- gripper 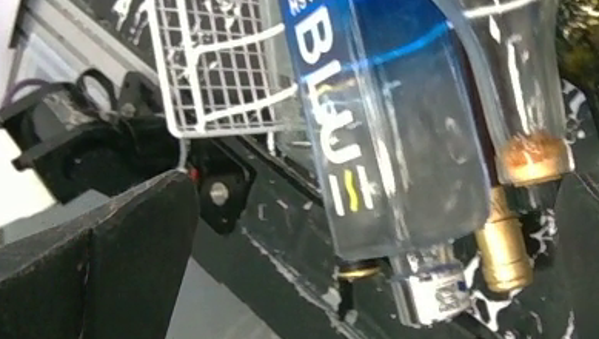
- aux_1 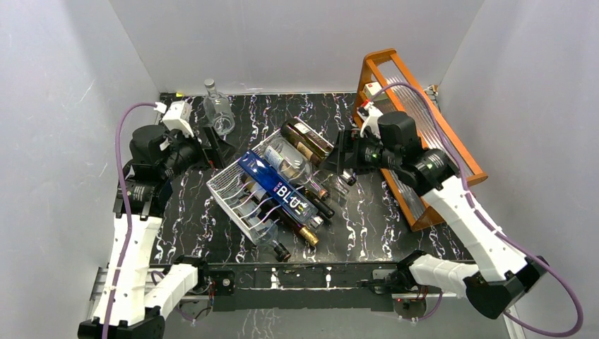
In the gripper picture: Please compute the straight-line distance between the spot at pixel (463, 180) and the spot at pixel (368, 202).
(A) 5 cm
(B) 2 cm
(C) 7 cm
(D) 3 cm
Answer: (A) 5 cm
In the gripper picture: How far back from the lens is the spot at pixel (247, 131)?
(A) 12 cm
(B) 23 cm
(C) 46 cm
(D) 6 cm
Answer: (C) 46 cm
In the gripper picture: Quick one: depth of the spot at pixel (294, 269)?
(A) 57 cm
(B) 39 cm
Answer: (A) 57 cm
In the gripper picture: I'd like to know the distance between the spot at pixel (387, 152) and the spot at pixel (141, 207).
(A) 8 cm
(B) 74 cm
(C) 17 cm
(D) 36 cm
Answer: (C) 17 cm
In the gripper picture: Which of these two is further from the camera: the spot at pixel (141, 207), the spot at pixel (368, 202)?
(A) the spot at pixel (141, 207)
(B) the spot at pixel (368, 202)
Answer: (B) the spot at pixel (368, 202)
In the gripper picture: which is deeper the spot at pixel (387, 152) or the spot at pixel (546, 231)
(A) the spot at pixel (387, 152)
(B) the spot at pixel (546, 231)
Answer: (B) the spot at pixel (546, 231)
